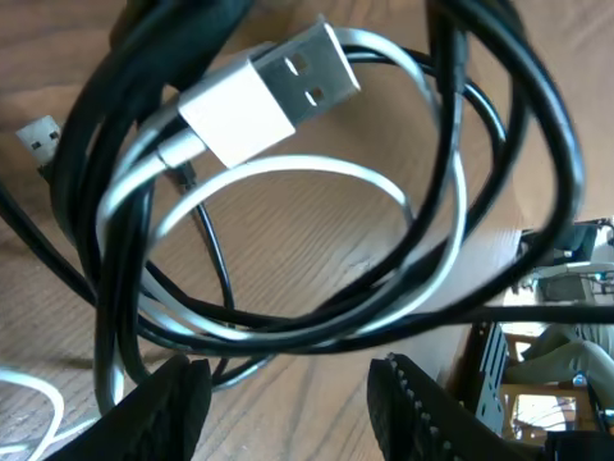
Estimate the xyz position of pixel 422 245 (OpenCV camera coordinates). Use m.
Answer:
(0.125, 0.016, 0.458)

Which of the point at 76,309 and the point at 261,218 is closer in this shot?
the point at 76,309

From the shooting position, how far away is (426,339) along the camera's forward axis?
43.3 centimetres

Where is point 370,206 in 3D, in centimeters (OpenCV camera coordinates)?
(5.8, -2.2, 38.7)

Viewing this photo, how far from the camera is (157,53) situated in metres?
0.07

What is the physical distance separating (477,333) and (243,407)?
15.00 inches

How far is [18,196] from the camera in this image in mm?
168

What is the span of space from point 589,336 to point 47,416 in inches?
80.57

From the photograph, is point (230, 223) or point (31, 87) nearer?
point (31, 87)

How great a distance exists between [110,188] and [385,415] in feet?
0.25

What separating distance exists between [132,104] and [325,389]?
265mm

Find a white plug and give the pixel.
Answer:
(262, 92)

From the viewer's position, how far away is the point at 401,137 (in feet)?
1.51

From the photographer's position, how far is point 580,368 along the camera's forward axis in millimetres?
1624

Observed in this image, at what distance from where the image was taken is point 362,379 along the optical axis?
1.106 feet

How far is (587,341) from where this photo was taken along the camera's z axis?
5.561 ft

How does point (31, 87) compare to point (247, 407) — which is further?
point (247, 407)

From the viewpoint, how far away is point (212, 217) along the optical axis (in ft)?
0.81
